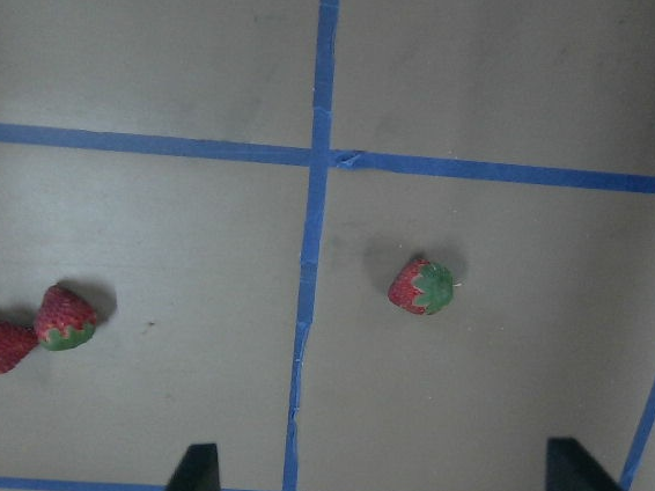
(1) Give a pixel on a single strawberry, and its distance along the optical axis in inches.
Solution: (424, 287), 11.5 inches
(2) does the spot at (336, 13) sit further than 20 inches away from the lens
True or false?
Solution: false
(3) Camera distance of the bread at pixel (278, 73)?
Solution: I don't see any bread in this image.
